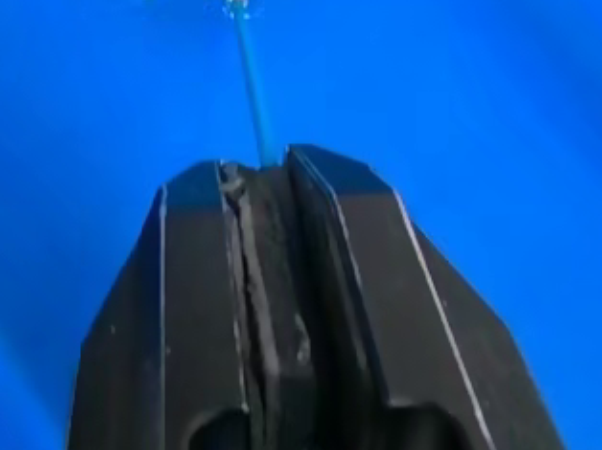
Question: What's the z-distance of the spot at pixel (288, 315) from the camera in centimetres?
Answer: 6.8

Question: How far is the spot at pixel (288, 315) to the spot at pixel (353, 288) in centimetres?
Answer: 0.7

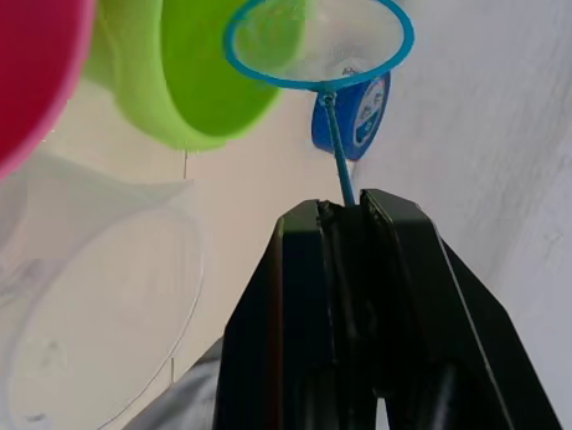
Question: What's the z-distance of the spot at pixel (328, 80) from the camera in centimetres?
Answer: 18.0

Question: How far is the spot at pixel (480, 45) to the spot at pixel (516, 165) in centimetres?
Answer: 16.6

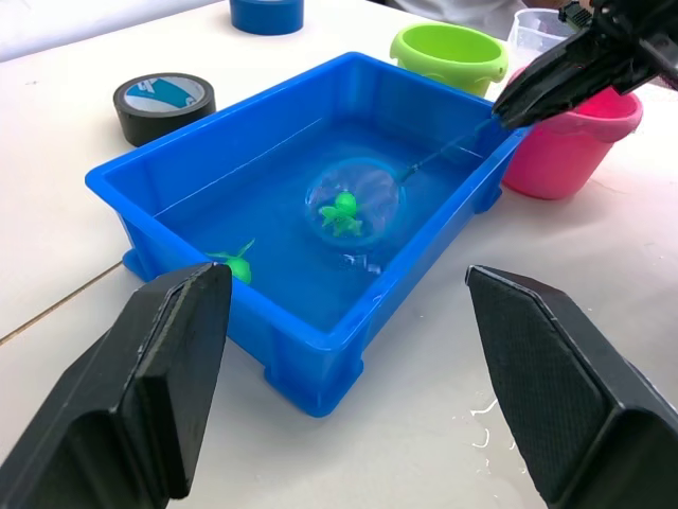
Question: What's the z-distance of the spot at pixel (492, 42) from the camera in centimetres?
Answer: 40.1

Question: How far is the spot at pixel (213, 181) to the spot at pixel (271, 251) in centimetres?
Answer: 7.1

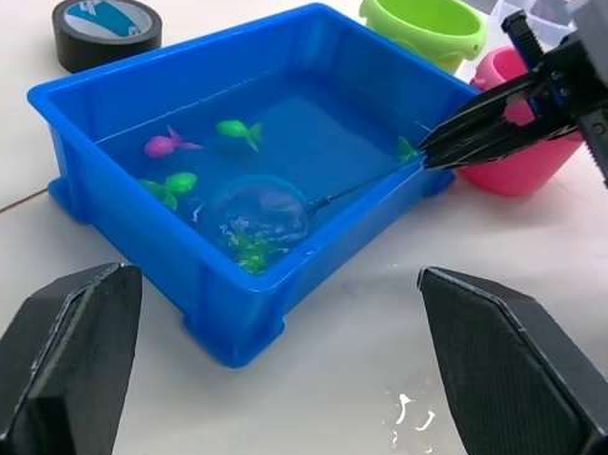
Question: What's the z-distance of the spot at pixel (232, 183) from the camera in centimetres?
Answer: 31.7

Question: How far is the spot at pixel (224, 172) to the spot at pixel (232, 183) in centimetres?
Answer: 1.2

